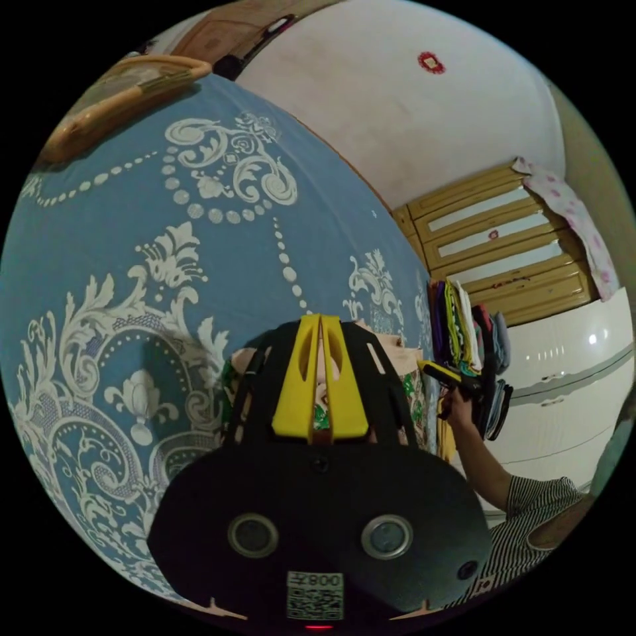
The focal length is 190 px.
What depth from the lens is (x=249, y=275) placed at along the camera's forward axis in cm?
28.0

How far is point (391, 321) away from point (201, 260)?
59.2 centimetres

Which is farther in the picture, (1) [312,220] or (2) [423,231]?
(2) [423,231]

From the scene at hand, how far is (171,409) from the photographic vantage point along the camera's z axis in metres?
0.168

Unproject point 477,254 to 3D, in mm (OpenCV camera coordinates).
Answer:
(2286, -989, 1980)

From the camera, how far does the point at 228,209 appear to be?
0.267 metres

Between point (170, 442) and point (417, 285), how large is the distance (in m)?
1.177

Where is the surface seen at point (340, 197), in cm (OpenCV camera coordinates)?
(7.1, -41.7, 53.3)

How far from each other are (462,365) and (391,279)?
0.740m

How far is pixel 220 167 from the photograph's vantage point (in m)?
0.257

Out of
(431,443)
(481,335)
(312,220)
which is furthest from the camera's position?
(481,335)

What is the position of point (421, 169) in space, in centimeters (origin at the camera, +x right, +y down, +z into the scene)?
(169.3, -252.5, 215.9)

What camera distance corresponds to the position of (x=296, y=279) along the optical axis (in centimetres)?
35.1

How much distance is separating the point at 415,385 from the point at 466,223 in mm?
3015

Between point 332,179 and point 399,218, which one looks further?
point 399,218

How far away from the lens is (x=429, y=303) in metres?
1.131

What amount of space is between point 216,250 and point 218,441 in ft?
0.901

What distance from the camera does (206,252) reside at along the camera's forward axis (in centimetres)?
23.4

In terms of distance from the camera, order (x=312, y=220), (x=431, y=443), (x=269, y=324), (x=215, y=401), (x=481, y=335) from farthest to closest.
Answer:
(x=481, y=335) → (x=431, y=443) → (x=312, y=220) → (x=269, y=324) → (x=215, y=401)

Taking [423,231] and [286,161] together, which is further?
[423,231]

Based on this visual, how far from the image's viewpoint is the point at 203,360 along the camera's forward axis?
21.1 cm

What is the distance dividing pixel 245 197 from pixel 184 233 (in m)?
0.148

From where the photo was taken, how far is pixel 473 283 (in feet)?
6.587
